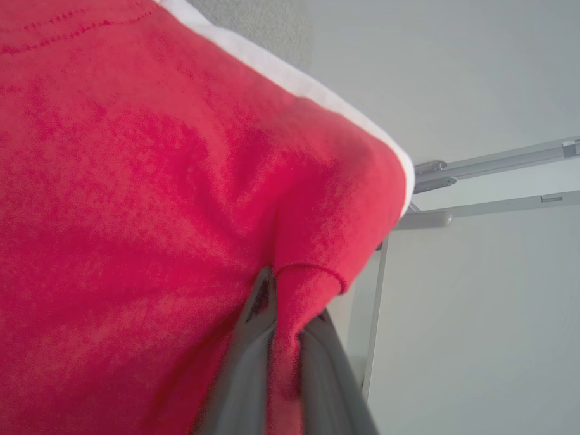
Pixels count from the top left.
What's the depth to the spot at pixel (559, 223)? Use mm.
~615 mm.
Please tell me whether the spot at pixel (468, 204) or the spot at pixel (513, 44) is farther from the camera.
The spot at pixel (468, 204).
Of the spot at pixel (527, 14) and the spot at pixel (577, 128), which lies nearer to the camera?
The spot at pixel (527, 14).
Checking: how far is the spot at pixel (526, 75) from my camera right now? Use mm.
~515 mm.
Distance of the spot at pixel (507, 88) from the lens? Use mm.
~541 mm.
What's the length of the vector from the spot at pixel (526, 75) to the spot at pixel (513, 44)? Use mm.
~62 mm.
